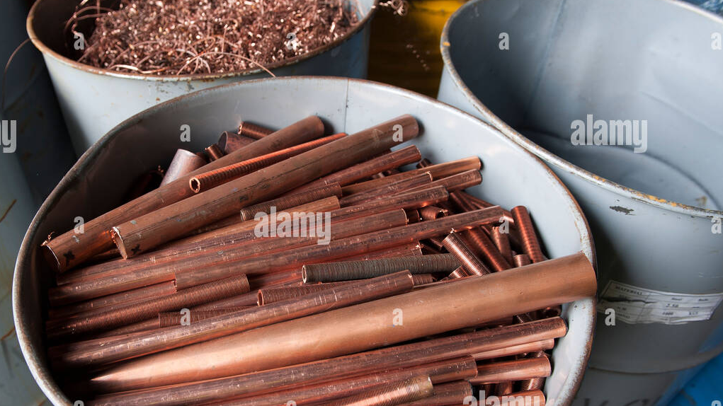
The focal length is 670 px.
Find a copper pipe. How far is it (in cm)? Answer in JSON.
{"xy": [372, 324], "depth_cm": 67.3}
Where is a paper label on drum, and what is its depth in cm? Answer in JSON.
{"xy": [656, 305], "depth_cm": 80.3}
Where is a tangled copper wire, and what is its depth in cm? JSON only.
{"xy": [217, 22], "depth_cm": 108.8}
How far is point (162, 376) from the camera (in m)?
0.678
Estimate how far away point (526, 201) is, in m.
0.807
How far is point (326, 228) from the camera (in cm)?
77.9
